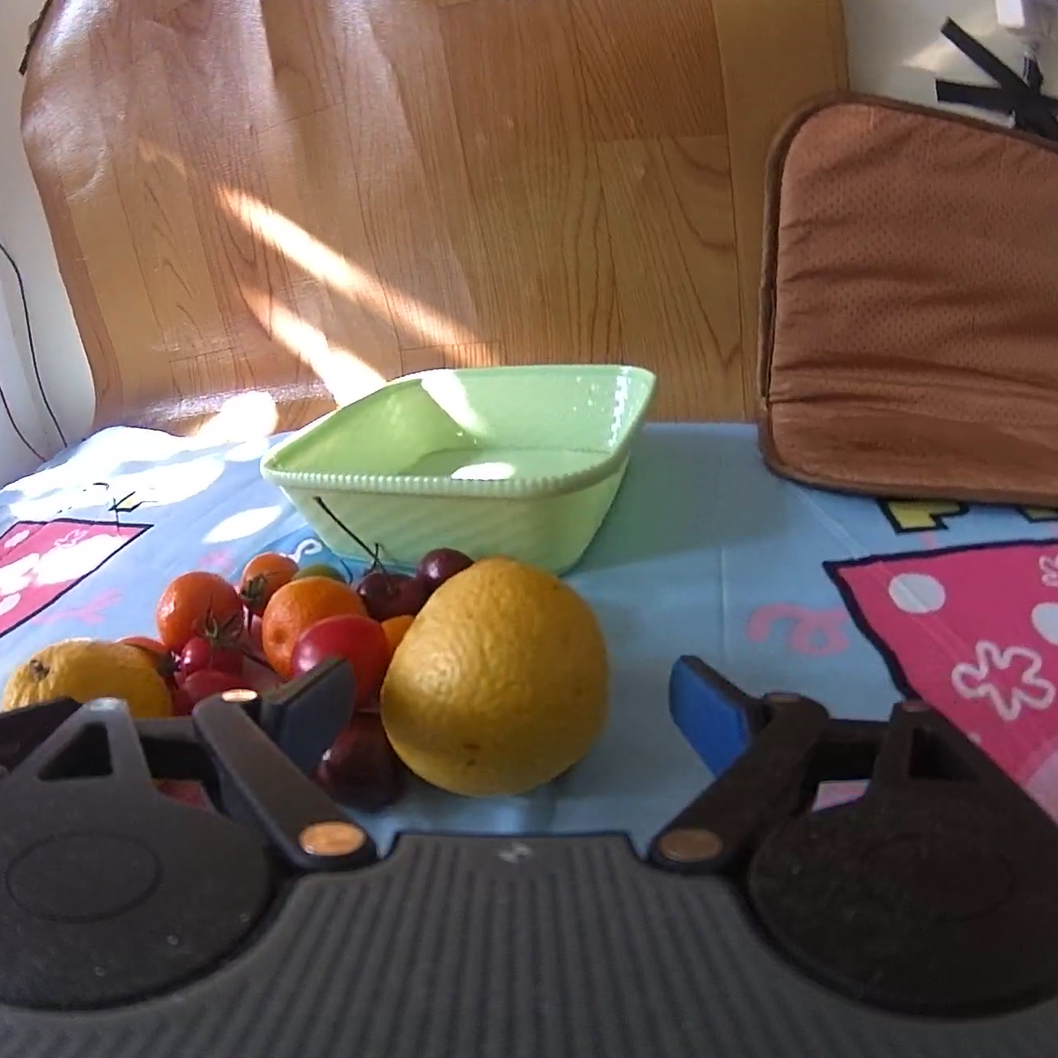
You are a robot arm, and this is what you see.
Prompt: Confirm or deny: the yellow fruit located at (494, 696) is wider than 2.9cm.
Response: yep

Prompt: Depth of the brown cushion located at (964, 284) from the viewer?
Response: 31.1cm

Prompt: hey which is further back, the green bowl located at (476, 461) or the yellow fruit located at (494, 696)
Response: the green bowl

